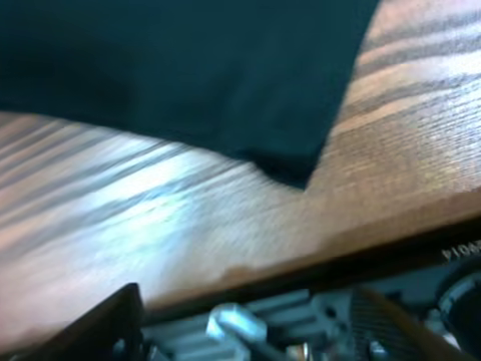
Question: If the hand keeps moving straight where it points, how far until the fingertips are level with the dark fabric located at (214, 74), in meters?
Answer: Approximately 0.080 meters.

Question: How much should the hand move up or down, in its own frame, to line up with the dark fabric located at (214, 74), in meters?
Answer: Move the gripper 0.053 meters up.

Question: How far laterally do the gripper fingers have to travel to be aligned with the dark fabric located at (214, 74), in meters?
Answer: Just about 0.018 meters to the left.

